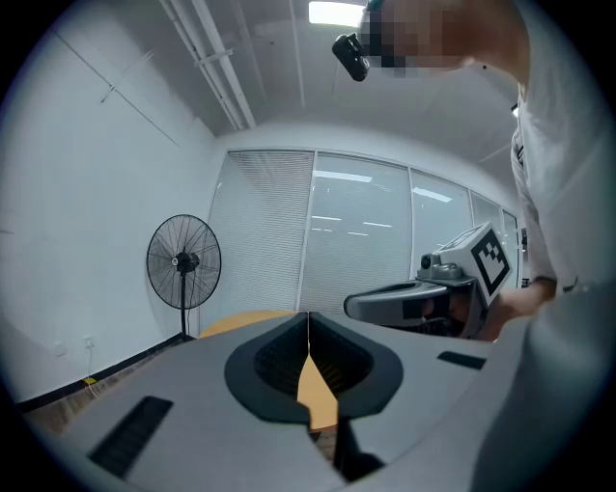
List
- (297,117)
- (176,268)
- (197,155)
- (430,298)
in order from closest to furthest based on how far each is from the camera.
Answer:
1. (430,298)
2. (176,268)
3. (197,155)
4. (297,117)

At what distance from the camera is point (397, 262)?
1.381 meters

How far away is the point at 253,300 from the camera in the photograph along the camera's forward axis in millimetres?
1388

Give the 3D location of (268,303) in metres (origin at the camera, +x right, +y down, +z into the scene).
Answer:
(-0.392, 0.576, 1.382)

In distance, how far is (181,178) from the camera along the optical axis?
3.931ft

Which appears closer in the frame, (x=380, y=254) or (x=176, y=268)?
(x=176, y=268)

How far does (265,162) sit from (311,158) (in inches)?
20.59

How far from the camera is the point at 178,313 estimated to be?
4.300 ft

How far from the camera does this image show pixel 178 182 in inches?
46.10

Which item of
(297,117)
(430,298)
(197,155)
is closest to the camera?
(430,298)

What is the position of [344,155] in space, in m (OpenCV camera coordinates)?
(0.406, -1.019, 1.468)

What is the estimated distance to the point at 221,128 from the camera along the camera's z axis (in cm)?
154.2

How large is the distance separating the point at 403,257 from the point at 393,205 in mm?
571

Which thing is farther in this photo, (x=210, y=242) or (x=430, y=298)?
(x=210, y=242)

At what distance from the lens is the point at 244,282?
4.607ft

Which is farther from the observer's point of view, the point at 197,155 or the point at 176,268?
the point at 197,155

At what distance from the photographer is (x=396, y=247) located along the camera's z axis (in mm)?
1393

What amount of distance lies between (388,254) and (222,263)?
68.58 inches

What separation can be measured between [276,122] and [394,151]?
152.7cm

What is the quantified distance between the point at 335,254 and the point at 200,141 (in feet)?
6.788

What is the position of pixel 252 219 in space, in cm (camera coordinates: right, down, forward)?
(-57.5, -27.6, 144.8)

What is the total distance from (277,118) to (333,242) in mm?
1765

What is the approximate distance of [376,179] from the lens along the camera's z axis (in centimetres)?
144.5
